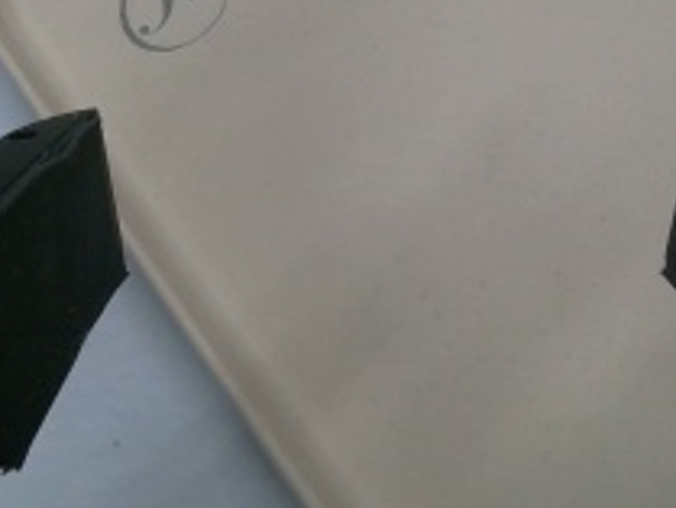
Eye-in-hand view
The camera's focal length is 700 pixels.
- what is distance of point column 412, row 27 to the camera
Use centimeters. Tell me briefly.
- The estimated depth of point column 412, row 27 from the camera is 18.0 cm.
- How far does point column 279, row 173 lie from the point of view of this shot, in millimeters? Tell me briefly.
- The z-distance from the camera to point column 279, row 173 is 169 mm.
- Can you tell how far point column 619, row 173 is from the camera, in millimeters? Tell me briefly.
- The camera sees point column 619, row 173 at a depth of 166 mm.
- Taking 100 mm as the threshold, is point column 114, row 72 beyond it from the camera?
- Yep
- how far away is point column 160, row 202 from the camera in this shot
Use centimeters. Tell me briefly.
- The distance from the camera to point column 160, row 202 is 16.8 cm.
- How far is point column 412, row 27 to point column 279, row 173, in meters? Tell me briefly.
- A string stretched from point column 412, row 27 to point column 279, row 173 would measure 0.053 m.
